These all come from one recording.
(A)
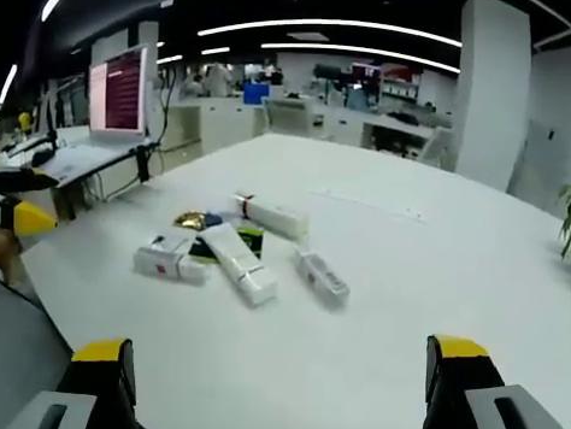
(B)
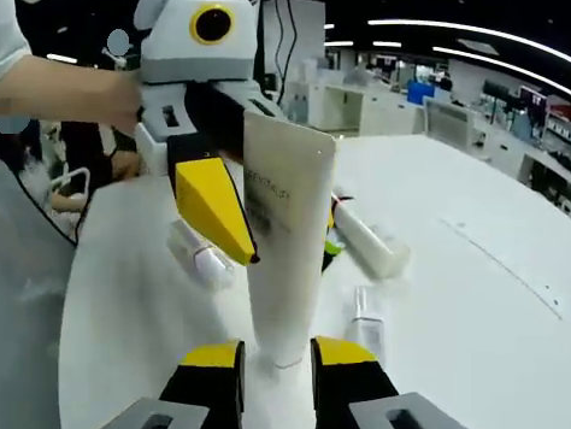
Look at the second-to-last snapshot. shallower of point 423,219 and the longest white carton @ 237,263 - The longest white carton @ 237,263.
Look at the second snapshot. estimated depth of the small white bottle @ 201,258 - 10 inches.
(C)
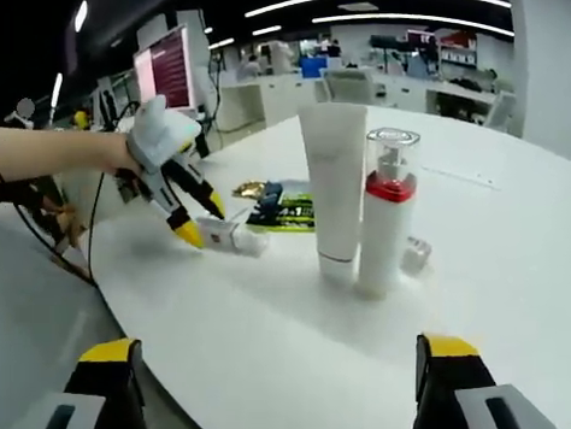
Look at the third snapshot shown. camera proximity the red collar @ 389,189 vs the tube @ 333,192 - The red collar.
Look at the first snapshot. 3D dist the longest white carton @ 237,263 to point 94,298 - 9 inches.
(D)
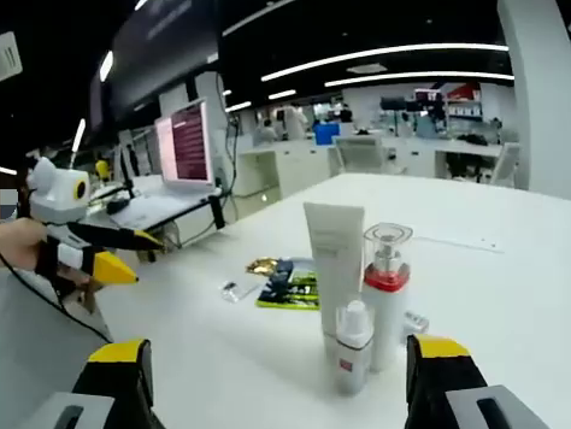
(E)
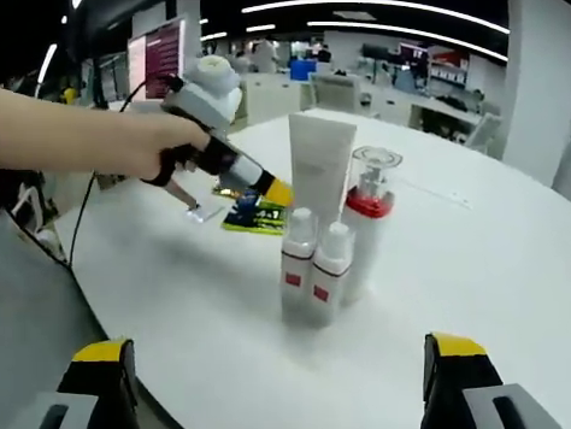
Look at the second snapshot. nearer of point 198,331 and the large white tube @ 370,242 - Point 198,331.
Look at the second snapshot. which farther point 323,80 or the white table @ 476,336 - Point 323,80.
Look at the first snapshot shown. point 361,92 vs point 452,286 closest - Point 452,286.
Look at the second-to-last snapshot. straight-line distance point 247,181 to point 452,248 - 141 inches.
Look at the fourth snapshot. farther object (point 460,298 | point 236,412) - Point 460,298.
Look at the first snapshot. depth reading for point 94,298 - 11 inches.
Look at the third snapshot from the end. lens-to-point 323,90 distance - 92 inches.
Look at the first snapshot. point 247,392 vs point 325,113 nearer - Point 247,392.
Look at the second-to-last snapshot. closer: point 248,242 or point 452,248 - Point 452,248.
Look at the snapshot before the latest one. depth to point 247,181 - 152 inches.
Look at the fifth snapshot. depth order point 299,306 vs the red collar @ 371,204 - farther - Point 299,306.
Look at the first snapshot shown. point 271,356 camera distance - 10 inches.
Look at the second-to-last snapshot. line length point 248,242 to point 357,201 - 16 inches.
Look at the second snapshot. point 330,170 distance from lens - 3 inches.
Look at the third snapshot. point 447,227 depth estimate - 13 inches.
